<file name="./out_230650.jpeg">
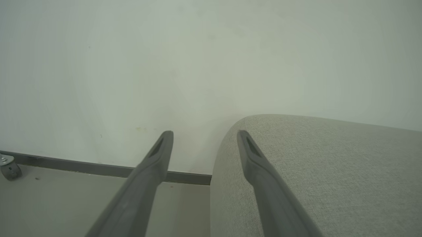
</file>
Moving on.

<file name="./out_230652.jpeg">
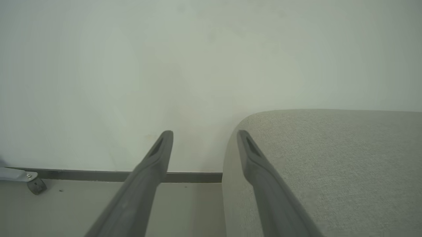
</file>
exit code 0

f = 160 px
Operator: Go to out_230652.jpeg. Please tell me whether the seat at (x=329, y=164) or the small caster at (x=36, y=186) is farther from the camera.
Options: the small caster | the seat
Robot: the small caster
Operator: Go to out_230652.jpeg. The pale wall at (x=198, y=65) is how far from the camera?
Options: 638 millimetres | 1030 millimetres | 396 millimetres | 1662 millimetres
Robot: 396 millimetres
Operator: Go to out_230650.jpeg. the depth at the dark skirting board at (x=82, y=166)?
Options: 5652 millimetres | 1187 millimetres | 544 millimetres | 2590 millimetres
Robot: 544 millimetres
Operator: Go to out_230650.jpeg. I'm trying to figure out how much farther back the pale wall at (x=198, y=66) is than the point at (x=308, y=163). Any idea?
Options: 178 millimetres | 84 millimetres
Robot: 178 millimetres
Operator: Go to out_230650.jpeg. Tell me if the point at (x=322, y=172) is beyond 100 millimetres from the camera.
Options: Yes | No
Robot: Yes
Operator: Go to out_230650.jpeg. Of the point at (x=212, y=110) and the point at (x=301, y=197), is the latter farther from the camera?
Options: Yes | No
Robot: No
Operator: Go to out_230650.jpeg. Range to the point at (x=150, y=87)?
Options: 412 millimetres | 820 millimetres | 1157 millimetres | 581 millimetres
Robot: 412 millimetres
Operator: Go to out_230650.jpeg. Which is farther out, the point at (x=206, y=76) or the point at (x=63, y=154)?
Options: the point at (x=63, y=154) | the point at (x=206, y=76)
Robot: the point at (x=63, y=154)
